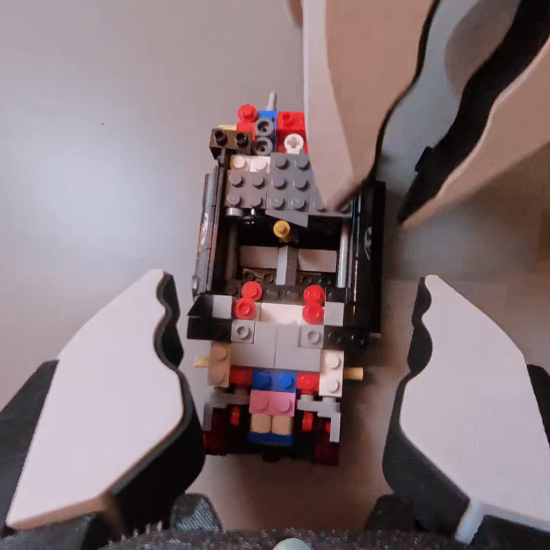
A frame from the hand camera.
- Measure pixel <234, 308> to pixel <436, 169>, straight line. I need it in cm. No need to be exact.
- 8 cm
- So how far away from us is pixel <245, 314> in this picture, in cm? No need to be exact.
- 14 cm
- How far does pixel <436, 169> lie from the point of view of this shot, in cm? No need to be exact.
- 11 cm
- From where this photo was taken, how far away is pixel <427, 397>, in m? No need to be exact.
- 0.07 m
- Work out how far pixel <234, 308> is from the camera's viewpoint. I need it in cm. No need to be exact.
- 14 cm
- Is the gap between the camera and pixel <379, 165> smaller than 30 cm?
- Yes
